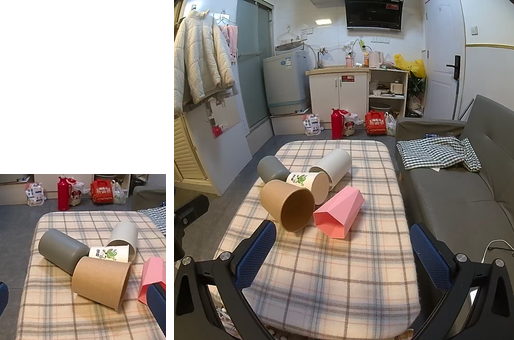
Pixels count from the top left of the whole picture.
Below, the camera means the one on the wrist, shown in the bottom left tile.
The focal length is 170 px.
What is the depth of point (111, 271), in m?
0.26
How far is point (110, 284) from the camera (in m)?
0.25
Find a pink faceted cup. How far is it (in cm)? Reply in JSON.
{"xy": [155, 276], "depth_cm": 28.0}
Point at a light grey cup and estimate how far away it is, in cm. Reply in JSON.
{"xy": [123, 237], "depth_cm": 36.9}
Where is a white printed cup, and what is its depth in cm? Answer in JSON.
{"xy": [109, 253], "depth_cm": 33.3}
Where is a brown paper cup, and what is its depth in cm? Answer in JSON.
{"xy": [101, 285], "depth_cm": 26.0}
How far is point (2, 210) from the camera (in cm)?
180.2
